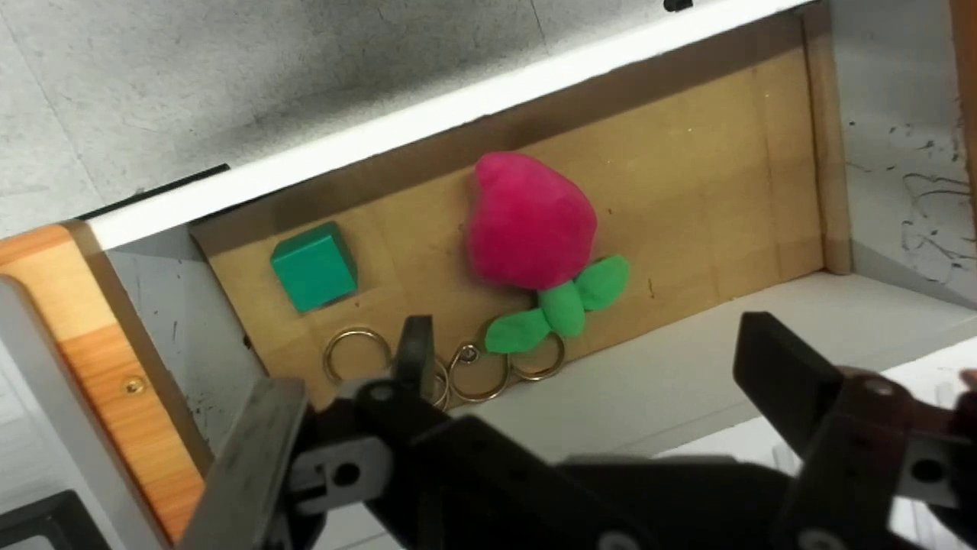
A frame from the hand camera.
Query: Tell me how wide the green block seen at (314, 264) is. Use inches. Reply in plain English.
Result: A gripper closing on the green block seen at (314, 264) needs an opening of about 1.4in.
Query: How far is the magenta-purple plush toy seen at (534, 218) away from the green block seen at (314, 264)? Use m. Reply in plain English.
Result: The Euclidean distance from the magenta-purple plush toy seen at (534, 218) to the green block seen at (314, 264) measures 0.108m.
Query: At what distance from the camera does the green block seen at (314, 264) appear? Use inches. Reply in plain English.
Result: The green block seen at (314, 264) appears at a camera distance of 10.6in.
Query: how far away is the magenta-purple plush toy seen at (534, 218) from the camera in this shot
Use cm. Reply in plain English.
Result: In this image, the depth of the magenta-purple plush toy seen at (534, 218) is roughly 27.1cm.
